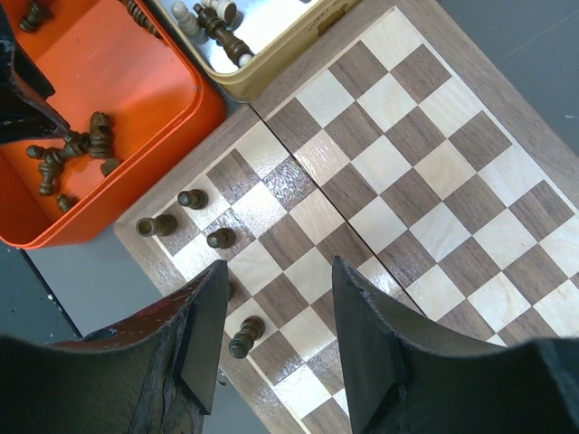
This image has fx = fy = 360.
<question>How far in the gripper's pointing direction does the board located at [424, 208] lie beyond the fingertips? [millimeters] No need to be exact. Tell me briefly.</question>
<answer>Roughly 82 millimetres ahead of the tips.</answer>
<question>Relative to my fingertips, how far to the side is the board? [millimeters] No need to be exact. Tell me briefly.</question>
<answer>Best guess: 97 millimetres right.</answer>
